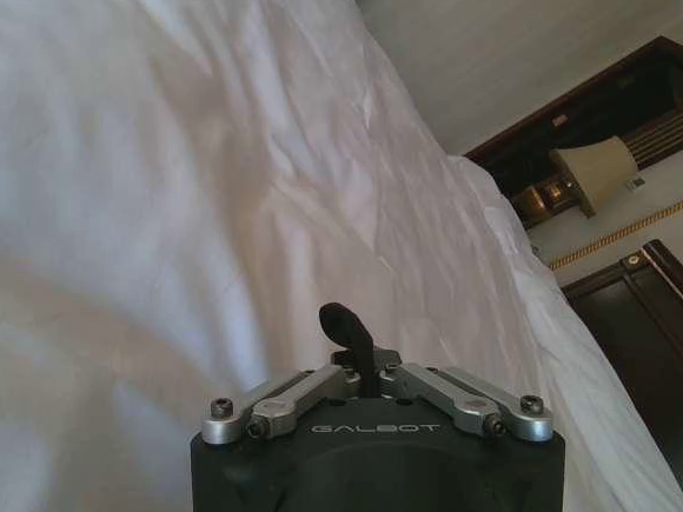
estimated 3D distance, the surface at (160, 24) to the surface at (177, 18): 2.2 centimetres.
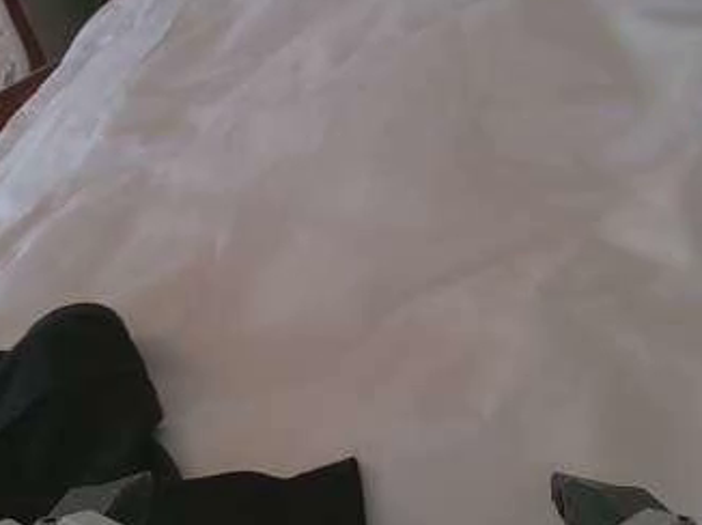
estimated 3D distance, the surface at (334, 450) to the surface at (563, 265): 10.6 centimetres.
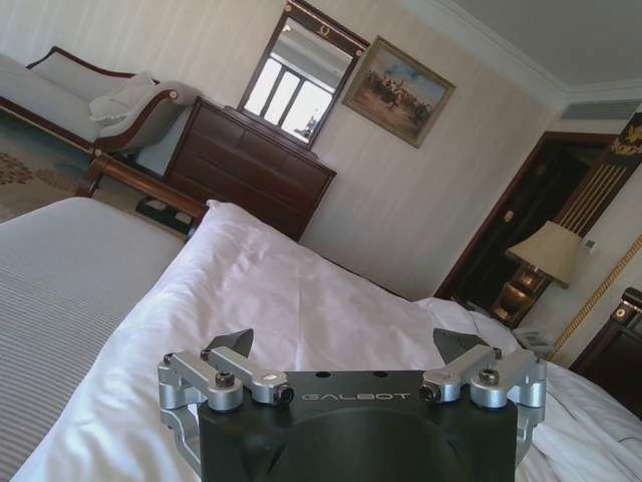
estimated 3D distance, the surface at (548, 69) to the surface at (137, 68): 343.3 centimetres.
